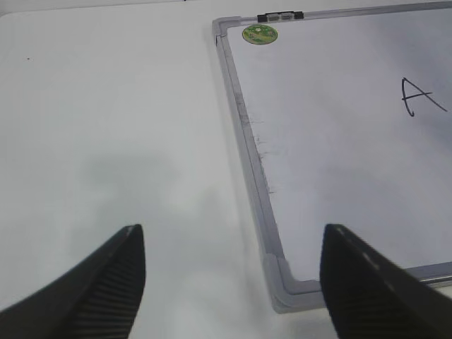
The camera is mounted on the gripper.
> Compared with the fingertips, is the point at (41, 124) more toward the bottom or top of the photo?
Top
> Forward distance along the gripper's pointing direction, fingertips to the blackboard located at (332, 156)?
~26.4 cm
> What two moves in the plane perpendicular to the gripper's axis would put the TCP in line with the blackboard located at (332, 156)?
Right 11.5 cm / down 6.5 cm
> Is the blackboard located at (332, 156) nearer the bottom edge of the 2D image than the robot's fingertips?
No
